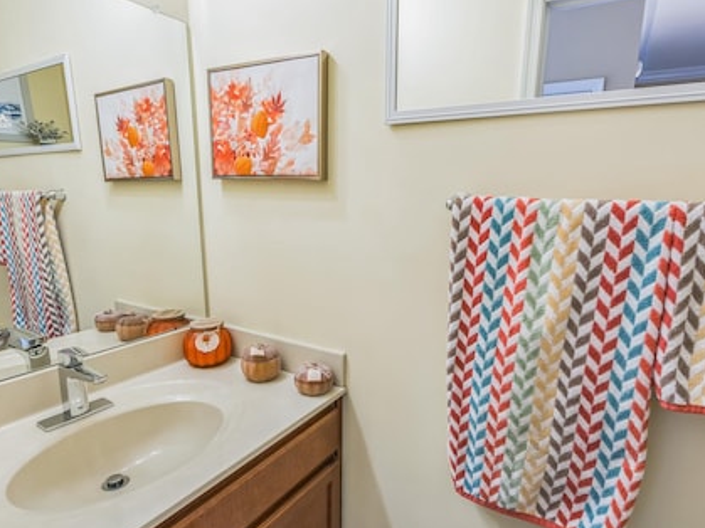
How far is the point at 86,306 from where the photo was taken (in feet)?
4.24

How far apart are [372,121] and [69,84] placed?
0.83 metres

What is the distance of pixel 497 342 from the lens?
91 centimetres

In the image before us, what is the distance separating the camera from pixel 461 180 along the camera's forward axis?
1.00 metres

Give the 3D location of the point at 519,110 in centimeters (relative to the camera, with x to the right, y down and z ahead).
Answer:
(35, -32, 91)

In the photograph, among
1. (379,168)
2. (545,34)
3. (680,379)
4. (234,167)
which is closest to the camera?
(680,379)

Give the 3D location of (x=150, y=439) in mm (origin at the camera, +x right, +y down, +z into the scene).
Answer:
(-553, 488, 1163)

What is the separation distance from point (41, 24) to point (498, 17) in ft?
3.66

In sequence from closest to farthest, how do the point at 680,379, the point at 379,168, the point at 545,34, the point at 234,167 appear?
the point at 680,379, the point at 545,34, the point at 379,168, the point at 234,167

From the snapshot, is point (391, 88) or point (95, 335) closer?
point (391, 88)

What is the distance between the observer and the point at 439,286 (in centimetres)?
105

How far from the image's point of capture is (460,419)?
0.99 meters

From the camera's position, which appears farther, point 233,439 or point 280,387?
point 280,387

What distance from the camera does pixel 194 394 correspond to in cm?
123

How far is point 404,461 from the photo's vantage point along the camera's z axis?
117 cm

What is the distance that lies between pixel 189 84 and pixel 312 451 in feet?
3.84

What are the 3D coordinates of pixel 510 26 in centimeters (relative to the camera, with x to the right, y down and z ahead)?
(34, -50, 93)

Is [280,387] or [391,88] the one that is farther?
[280,387]

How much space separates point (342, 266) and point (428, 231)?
10.8 inches

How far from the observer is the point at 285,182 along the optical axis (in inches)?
49.5

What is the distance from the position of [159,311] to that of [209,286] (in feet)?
0.59

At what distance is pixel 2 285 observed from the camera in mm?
1104

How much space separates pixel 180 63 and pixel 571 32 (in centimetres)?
111
